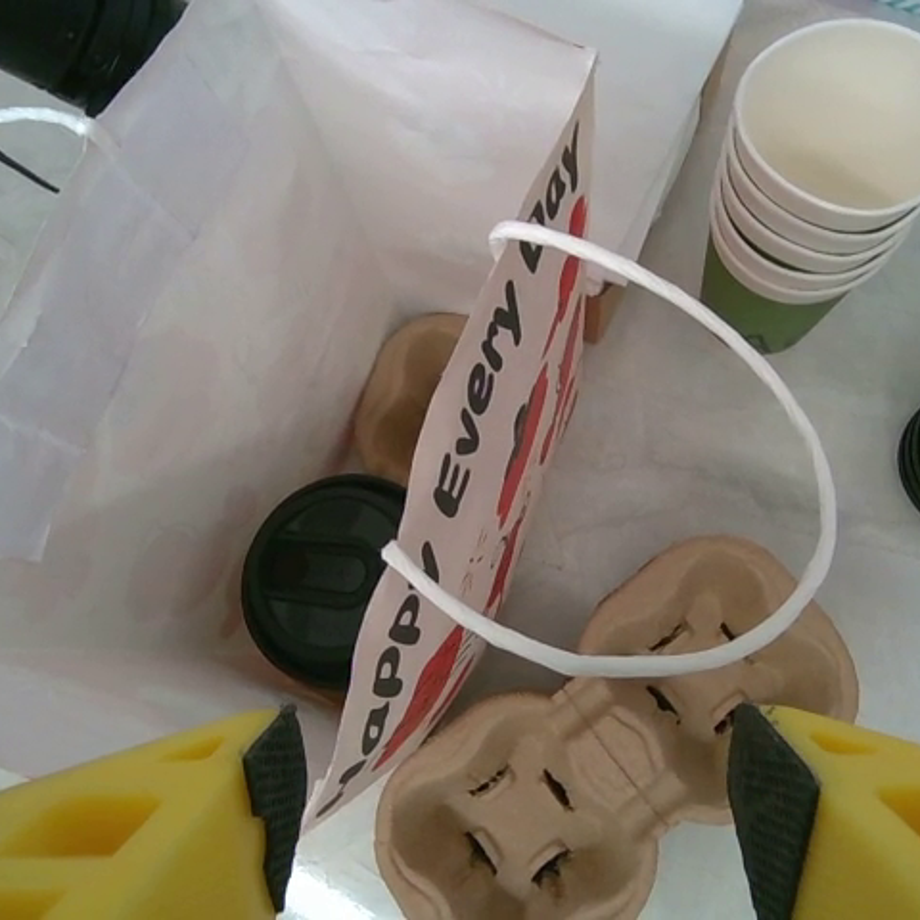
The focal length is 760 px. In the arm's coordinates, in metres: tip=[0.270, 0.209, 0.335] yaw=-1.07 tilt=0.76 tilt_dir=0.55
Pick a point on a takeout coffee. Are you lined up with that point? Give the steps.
Takeout coffee: pixel (324, 581)
Where the gripper would land if lowered vertically: (538, 709)
Gap right in the image ≈ -0.086 m
Gap up in the image ≈ 0.051 m
Image right, in the arm's axes = (cos(yaw), sin(yaw)) = (cos(-1.07), sin(-1.07)) = (0.480, -0.877)
Image up, in the arm's axes = (-sin(yaw), cos(yaw)) = (0.877, 0.480)
Move = gap right * image right + gap up * image up = -0.086 * (0.480, -0.877) + 0.051 * (0.877, 0.480) = (0.003, 0.100) m
Goal = tip + move = (0.270, 0.209) + (0.003, 0.100) = (0.273, 0.309) m
Length of the move = sqrt(0.003^2 + 0.100^2) = 0.100 m
Lined up (within 0.02 m)? 0.100 >= 0.02, so no
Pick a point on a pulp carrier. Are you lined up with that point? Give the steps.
Pulp carrier: pixel (413, 386)
Where the gripper would land if lowered vertically: (538, 709)
Gap right in the image ≈ -0.066 m
Gap up in the image ≈ 0.168 m
Image right, in the arm's axes = (cos(yaw), sin(yaw)) = (cos(-1.07), sin(-1.07)) = (0.480, -0.877)
Image up, in the arm's axes = (-sin(yaw), cos(yaw)) = (0.877, 0.480)
Move = gap right * image right + gap up * image up = -0.066 * (0.480, -0.877) + 0.168 * (0.877, 0.480) = (0.116, 0.139) m
Goal = tip + move = (0.270, 0.209) + (0.116, 0.139) = (0.386, 0.348) m
Length of the move = sqrt(0.116^2 + 0.139^2) = 0.181 m
Lined up (within 0.02 m)? 0.181 >= 0.02, so no
